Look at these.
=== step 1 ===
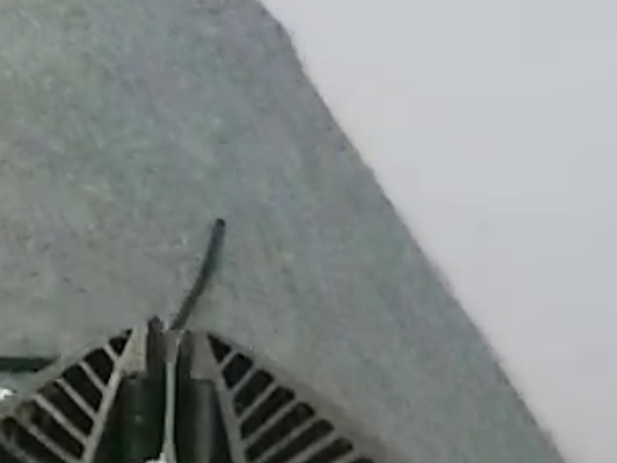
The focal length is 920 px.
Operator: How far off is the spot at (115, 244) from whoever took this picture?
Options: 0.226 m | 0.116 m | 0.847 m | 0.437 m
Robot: 0.437 m
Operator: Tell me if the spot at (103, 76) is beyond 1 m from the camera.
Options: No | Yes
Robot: No
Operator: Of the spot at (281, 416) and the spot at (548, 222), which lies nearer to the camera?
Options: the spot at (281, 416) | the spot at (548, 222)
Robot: the spot at (281, 416)
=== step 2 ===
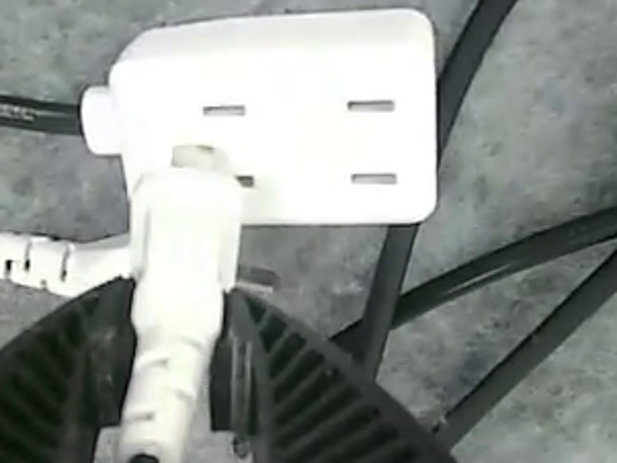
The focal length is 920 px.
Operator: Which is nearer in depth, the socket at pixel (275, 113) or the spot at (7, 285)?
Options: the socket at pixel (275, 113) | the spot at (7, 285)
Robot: the socket at pixel (275, 113)
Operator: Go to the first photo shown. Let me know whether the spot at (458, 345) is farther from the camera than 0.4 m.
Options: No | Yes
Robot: Yes
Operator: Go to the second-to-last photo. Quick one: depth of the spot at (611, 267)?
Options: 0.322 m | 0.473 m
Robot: 0.473 m
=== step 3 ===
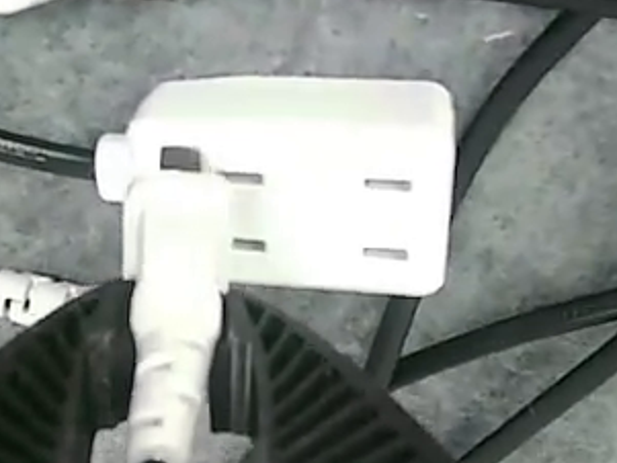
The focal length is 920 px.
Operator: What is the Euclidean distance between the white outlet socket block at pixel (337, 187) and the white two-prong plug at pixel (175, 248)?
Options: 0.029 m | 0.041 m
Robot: 0.029 m
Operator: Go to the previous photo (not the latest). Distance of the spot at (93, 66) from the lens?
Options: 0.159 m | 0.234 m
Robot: 0.159 m
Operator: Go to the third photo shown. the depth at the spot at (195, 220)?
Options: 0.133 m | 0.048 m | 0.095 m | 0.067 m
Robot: 0.133 m
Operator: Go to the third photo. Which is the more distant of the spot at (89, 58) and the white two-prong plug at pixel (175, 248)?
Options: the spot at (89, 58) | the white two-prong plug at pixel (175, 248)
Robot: the spot at (89, 58)
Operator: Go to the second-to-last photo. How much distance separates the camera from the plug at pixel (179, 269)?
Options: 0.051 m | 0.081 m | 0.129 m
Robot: 0.129 m
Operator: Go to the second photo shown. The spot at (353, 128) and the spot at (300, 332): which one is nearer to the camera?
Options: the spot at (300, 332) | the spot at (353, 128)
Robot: the spot at (300, 332)
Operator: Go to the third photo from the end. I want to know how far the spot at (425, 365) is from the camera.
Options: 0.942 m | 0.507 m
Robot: 0.507 m
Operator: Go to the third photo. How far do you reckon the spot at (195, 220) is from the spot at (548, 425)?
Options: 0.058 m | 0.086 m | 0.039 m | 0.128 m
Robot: 0.086 m
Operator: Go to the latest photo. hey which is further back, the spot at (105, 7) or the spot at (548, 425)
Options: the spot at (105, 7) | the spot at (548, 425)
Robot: the spot at (548, 425)
